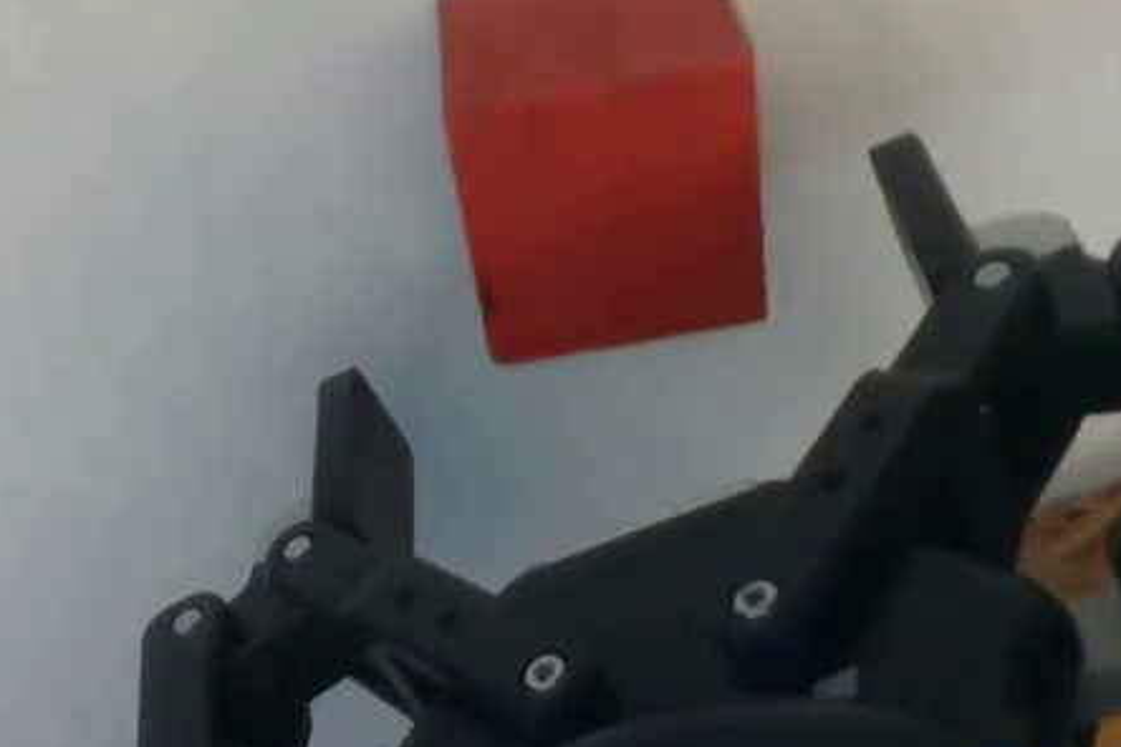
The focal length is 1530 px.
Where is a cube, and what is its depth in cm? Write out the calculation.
Pixel: (604, 142)
Edges: (456, 180), (759, 125)
Apparent size = sqrt((759 - 456)^2 + (180 - 125)^2) = 308 px
Actual size: about 4.7 cm
Depth = focal length * actual size / apparent size = 1530 * 4.7 / 308 = 23.3 cm
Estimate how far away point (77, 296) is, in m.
0.316
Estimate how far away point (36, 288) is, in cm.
31.5
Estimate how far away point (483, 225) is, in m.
0.248
